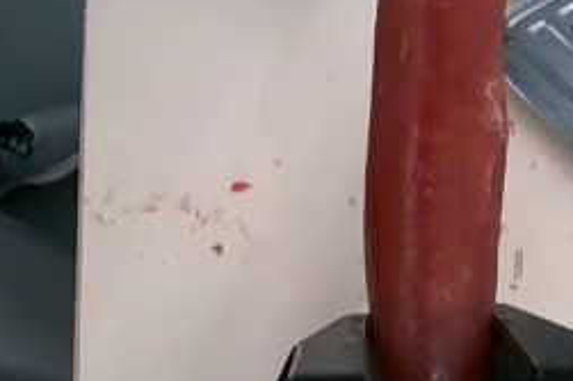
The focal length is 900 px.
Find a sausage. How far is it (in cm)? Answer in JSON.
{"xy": [437, 103], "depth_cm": 9.3}
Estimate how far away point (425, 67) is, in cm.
9.4
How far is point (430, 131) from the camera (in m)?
0.09
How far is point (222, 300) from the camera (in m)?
0.25
